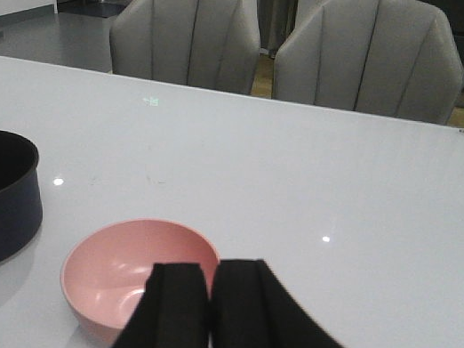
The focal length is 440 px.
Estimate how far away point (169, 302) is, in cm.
9.5
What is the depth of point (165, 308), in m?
0.09
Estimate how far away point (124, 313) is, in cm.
39.0
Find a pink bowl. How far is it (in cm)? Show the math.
Position in the image: (106, 271)
Edges: (69, 303), (201, 235)
Apparent size = sqrt((201 - 69)**2 + (303 - 235)**2) = 148 px
Physical size ~ 13.0 cm
Depth = focal length * physical size / apparent size = 440 * 13.0 / 148 = 38.6 cm
